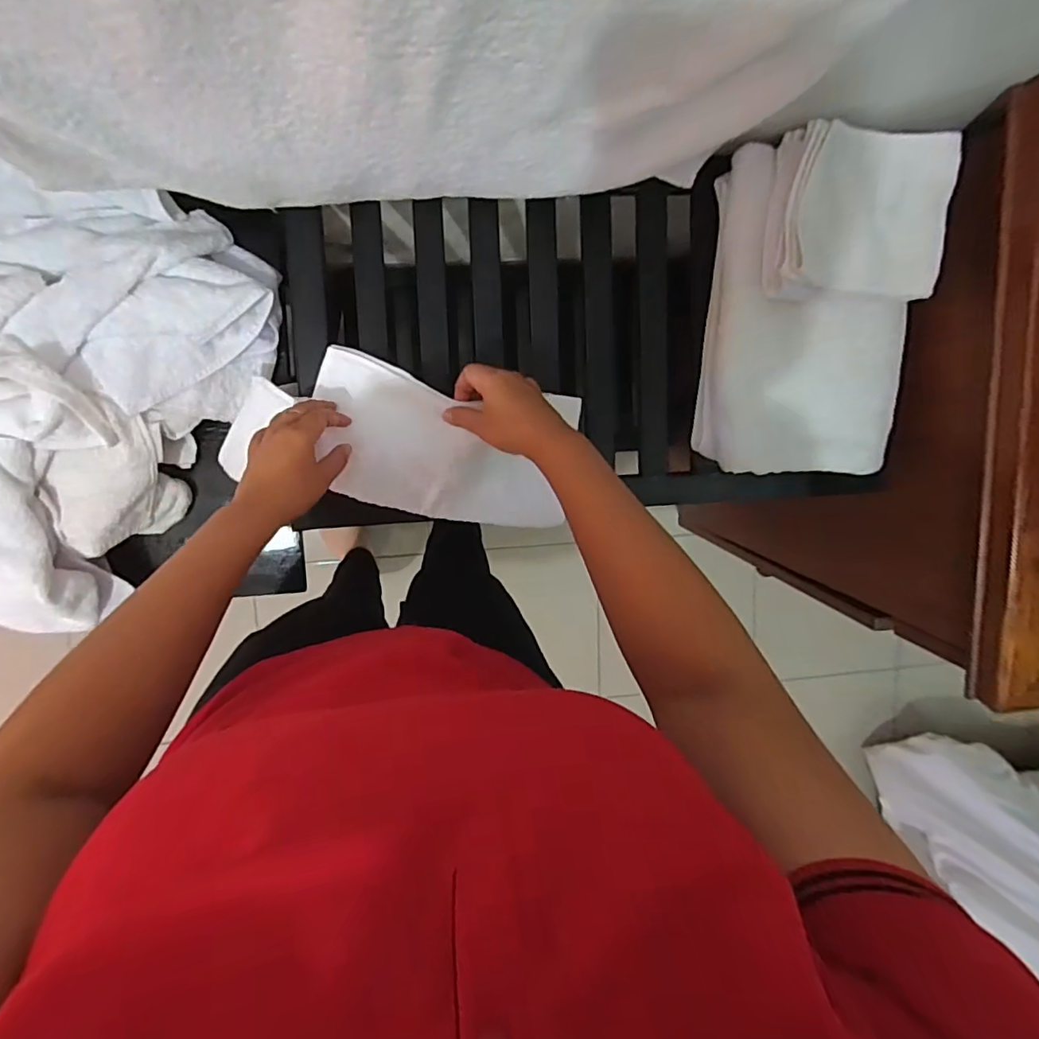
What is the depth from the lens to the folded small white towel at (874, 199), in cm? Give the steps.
Edges: (768, 210), (948, 210)
Physical size across the view: about 18.1 cm
Apparent size = 948 - 768 = 180 px
Focal length: about 550 px
Distance from the camera = focal length * physical size / apparent size = 550 * 18.1 / 180 = 55.3 cm
